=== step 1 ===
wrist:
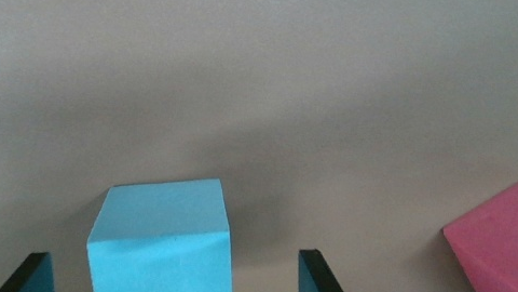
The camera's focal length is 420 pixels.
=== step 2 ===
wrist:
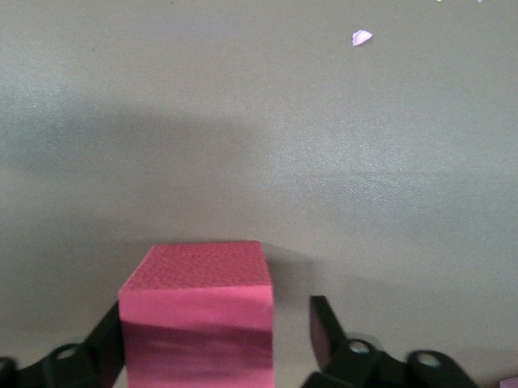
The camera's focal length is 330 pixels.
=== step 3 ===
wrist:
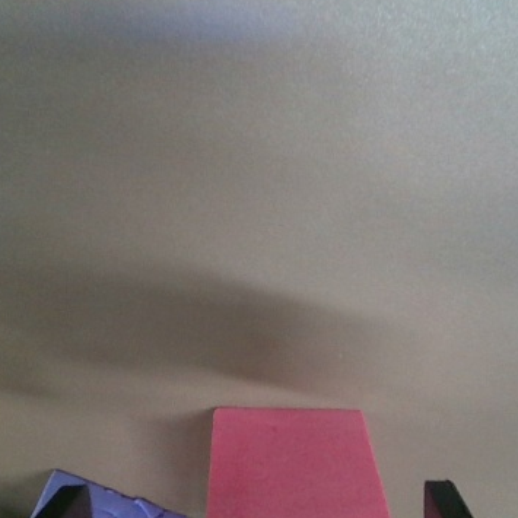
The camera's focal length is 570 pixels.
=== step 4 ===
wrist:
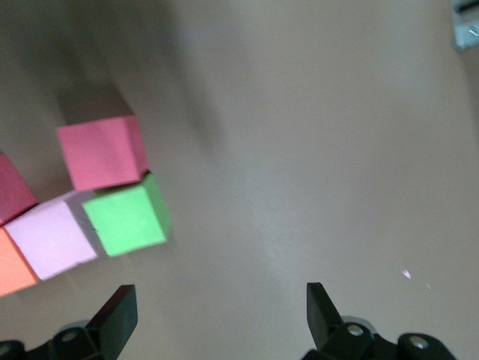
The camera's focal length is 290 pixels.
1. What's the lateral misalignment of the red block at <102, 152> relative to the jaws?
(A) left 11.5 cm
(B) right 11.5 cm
(A)
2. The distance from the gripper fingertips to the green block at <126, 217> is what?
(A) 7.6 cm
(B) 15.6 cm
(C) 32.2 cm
(B)
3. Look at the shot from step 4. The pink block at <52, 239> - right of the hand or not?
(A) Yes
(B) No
(B)
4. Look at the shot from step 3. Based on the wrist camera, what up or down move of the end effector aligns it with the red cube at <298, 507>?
Down 1.4 cm
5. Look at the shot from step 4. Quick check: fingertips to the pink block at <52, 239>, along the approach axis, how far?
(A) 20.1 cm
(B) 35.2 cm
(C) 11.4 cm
(C)
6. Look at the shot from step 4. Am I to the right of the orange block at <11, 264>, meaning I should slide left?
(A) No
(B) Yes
(B)
